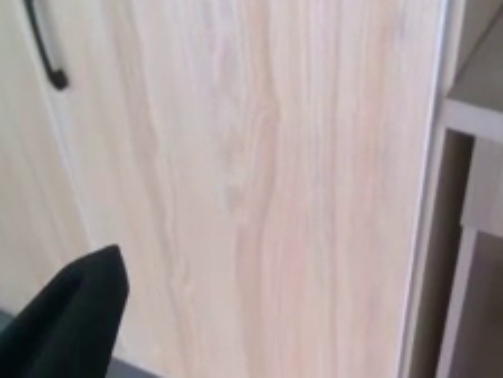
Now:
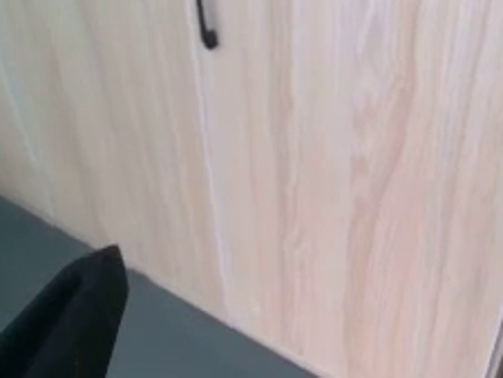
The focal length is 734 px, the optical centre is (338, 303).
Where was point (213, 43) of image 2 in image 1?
[62, 83]
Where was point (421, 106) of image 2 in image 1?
[287, 132]
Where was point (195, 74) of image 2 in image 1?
[50, 117]
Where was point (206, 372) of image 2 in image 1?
out of view
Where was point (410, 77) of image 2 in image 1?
[271, 104]
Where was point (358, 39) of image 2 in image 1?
[212, 69]
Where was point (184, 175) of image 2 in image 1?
[57, 220]
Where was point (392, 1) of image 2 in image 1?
[240, 27]
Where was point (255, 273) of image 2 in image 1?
[149, 314]
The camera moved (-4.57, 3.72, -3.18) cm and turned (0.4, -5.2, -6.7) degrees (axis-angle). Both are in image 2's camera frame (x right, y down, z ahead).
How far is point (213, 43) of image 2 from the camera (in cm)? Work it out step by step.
Match in image 1: (62, 83)
Lens distortion: small
With the camera's turn undone = (62, 83) rotated by (-0.4, 5.2, 6.7) degrees = (162, 69)
Shift in x = 162 - 213 = -51 px
Pixels from centre = 162 - 338 = -176 px
Depth = (focal length × move right - pixels from centre × move ahead) / shift = (734 × (-4.57) - (-176) × (-3.18)) / (-51) = (-3354.38 - 559.68) / (-51) = -3914.06 / (-51) = 76.7 cm
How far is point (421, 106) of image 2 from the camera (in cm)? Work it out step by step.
Match in image 1: (287, 132)
Lens distortion: small
With the camera's turn undone = (287, 132) rotated by (-0.4, 5.2, 6.7) degrees = (374, 137)
Shift in x = 374 - 421 = -47 px
Pixels from centre = 374 - 338 = 36 px
Depth = (focal length × move right - pixels from centre × move ahead) / shift = (734 × (-4.57) - 36 × (-3.18)) / (-47) = (-3354.38 - (-114.48)) / (-47) = -3239.9 / (-47) = 68.9 cm
